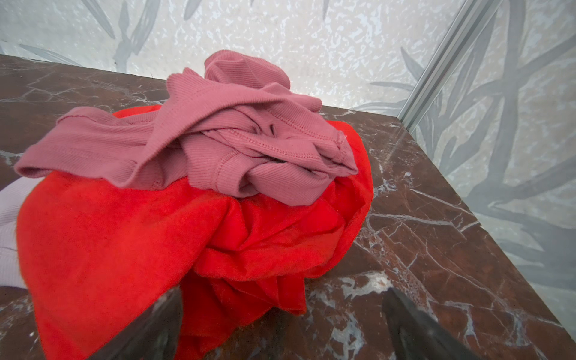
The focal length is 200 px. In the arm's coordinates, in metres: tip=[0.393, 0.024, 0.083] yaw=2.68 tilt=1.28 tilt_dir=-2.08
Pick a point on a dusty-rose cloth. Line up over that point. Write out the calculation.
Dusty-rose cloth: pixel (218, 137)
Spot straight below the gripper: (262, 336)
Gap right in the picture ≈ -0.044 m
Gap up in the picture ≈ 0.081 m
Picture right, in the arm's axes = (cos(yaw), sin(yaw)) = (cos(2.68), sin(2.68)) = (-0.895, 0.445)
Picture up, in the arm's axes = (-sin(yaw), cos(yaw)) = (-0.445, -0.895)
Move = gap right · picture right + gap up · picture up = -0.044 · (-0.895, 0.445) + 0.081 · (-0.445, -0.895) = (0.003, -0.092) m
Target = tip + move = (0.393, 0.024) + (0.003, -0.092) = (0.396, -0.068) m
Length of the move = √(0.003² + (-0.092)²) = 0.092 m
Lined up to begin with (within 0.02 m)? 0.092 ≥ 0.02, so no
